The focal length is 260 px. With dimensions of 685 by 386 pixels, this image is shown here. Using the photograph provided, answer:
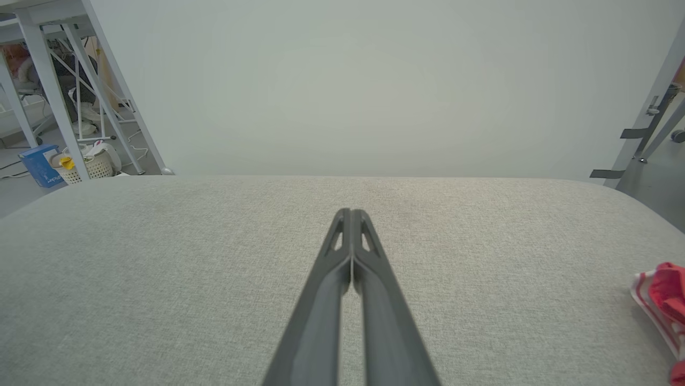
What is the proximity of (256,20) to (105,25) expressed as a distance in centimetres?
38.9

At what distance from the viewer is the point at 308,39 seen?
489 millimetres

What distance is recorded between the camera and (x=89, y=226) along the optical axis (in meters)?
0.35

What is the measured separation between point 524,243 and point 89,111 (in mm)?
2653

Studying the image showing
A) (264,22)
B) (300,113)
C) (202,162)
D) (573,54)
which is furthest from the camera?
(202,162)

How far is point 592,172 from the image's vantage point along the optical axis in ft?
1.64

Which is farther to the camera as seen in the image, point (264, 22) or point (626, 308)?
point (264, 22)

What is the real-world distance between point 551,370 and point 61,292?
44.1 cm

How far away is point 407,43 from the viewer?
0.46 meters

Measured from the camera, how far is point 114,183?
47.4 cm

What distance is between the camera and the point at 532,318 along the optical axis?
0.679ft

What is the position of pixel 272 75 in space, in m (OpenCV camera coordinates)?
(-0.141, -0.239, 0.544)

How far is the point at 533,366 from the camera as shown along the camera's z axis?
0.586 feet

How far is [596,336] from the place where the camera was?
19.1 cm

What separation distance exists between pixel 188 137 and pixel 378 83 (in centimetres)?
51.2

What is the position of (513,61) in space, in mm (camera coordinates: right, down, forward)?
(289, -217, 432)

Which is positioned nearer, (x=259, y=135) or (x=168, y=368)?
(x=168, y=368)
